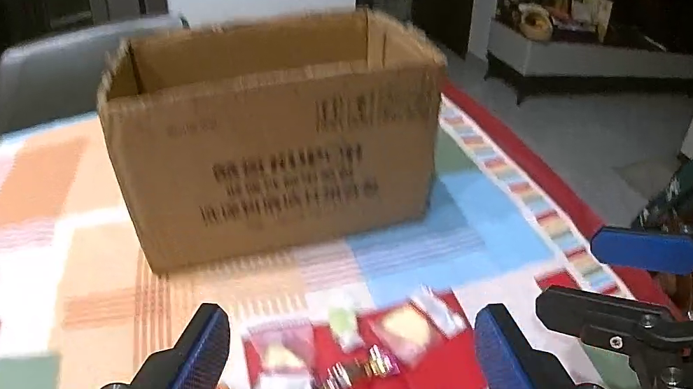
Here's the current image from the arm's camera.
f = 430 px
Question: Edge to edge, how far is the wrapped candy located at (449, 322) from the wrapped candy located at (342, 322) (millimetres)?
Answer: 41

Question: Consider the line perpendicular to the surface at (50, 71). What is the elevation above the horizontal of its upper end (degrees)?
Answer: 31

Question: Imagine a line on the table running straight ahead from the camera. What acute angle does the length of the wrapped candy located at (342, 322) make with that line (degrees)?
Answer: 10

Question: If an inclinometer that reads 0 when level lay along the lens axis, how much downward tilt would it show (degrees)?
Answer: 39

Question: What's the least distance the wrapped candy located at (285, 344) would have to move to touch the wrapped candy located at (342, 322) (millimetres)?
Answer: 13

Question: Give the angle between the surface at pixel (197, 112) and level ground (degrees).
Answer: 89

